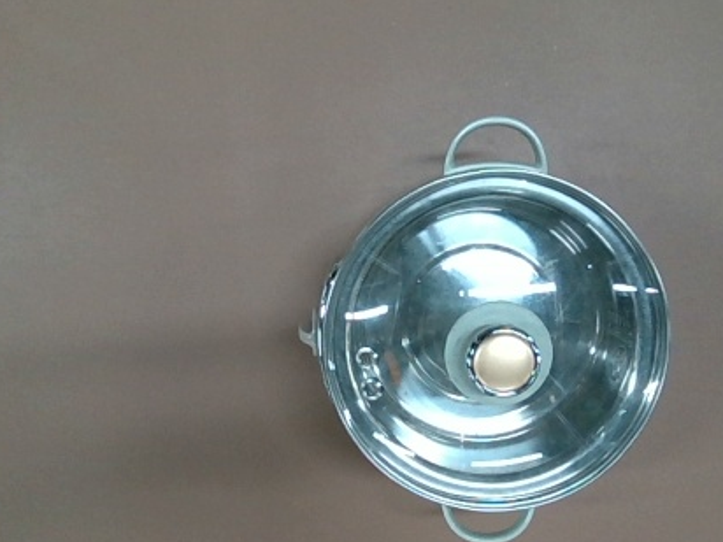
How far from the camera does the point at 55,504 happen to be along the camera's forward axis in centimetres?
64.4

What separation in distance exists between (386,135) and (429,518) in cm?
34.9

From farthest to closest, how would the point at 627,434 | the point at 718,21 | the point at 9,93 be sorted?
1. the point at 9,93
2. the point at 718,21
3. the point at 627,434

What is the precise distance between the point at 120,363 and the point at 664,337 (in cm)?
46.7

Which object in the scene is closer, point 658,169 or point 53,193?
point 658,169

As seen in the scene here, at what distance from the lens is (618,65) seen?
22.48 inches

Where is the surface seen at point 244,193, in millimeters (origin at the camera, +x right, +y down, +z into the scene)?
(-100, -66, 607)

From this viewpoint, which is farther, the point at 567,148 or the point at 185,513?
the point at 185,513

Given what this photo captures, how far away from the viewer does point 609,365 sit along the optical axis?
20.04 inches

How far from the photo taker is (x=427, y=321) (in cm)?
53.8

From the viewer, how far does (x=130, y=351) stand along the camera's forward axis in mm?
627

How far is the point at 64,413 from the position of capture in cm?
63.6

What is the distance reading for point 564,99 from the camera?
57.7 cm

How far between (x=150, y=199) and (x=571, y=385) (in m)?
0.393

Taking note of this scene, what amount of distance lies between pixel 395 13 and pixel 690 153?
0.276 m

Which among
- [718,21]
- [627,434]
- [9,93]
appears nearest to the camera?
[627,434]

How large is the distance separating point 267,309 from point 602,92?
1.129ft

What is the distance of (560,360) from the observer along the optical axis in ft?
1.730

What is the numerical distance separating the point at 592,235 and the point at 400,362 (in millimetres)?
176

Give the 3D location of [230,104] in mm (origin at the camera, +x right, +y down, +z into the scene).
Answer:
(-110, -141, 602)

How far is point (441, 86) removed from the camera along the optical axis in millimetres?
585

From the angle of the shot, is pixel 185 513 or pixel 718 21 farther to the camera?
pixel 185 513

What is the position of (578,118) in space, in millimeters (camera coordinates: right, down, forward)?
(184, -129, 577)
